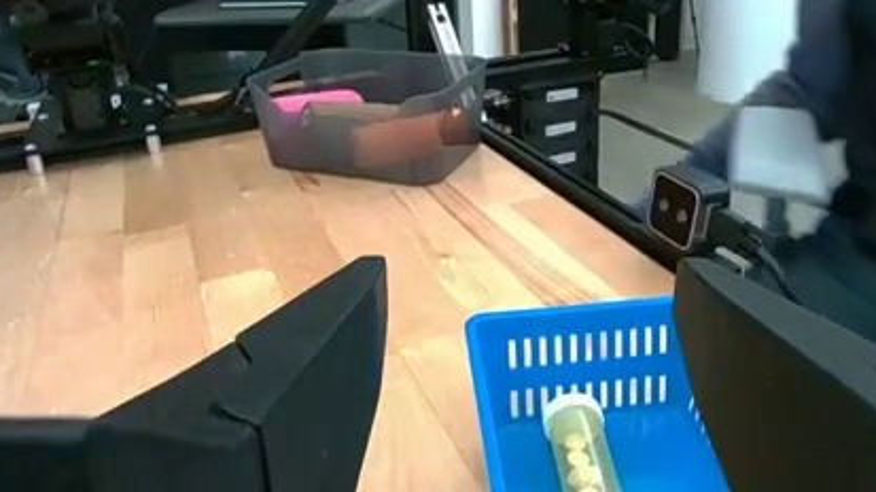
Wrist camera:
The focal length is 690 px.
jaws-to-small blue slatted plastic basket at (599, 350) translation: 0.057 meters to the right, 0.148 meters down, 0.194 meters forward
